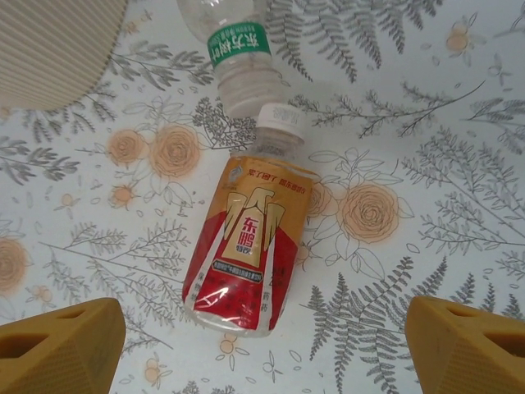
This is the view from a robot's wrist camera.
For alignment with the green label at x=235, y=41, how should the TCP move across and up or down in its own frame?
A) left: 1.8 centimeters; down: 7.0 centimeters
B) left: 1.8 centimeters; up: 7.0 centimeters
=> B
Which way should you move, and how far in each direction, so you point directly at the bin at x=49, y=49?
A) right: 14.1 centimeters; up: 6.5 centimeters
B) left: 14.1 centimeters; down: 6.5 centimeters
C) left: 14.1 centimeters; up: 6.5 centimeters
D) right: 14.1 centimeters; down: 6.5 centimeters
=> C
What is the distance between the camera and the green label at x=235, y=41?
A) 40.6 centimeters
B) 9.6 centimeters
C) 4.7 centimeters
D) 19.8 centimeters
=> D
